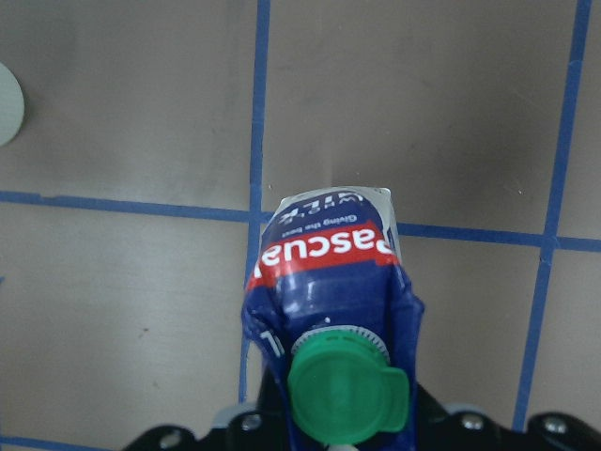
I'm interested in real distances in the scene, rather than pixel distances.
The segment joining the spot at x=98, y=97 and the spot at x=547, y=256 has a length of 38.5 centimetres.
The camera's distance to the spot at x=547, y=256 comes out to 34.4 centimetres.
The picture puts the spot at x=160, y=71 at a depth of 34.9 centimetres.
